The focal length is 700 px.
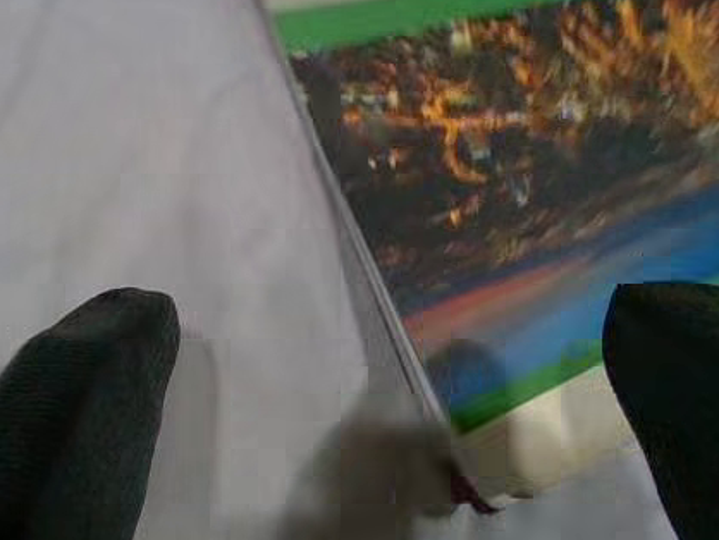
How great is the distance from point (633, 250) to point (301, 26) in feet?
0.275

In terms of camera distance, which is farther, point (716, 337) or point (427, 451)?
point (427, 451)

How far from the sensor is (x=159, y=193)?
118 millimetres

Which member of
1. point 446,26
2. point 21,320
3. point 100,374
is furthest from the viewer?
point 446,26

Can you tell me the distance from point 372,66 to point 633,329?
0.239 feet

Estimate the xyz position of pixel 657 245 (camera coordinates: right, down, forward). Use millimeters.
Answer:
(66, -5, 153)

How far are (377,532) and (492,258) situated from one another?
0.055 metres

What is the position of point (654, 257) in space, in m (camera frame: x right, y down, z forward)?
(0.064, -0.003, 0.152)

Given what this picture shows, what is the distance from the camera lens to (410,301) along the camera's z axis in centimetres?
12.7

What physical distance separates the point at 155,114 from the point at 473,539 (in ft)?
0.307

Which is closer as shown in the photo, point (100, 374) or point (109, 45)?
point (100, 374)

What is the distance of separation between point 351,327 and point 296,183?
2.8cm

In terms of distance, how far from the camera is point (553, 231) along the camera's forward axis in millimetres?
143

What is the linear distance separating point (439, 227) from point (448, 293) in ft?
0.042

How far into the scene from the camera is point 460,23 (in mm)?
146

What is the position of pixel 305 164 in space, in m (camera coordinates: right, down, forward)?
(-0.010, -0.020, 0.129)

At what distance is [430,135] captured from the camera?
0.138 meters

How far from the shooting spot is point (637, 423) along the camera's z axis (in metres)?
0.094

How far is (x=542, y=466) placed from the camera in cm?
12.8

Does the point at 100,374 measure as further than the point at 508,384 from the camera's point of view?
No

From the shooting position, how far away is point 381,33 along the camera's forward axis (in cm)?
13.8

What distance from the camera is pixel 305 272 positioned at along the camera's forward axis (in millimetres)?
124

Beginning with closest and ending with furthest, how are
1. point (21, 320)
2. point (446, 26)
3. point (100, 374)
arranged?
point (100, 374), point (21, 320), point (446, 26)
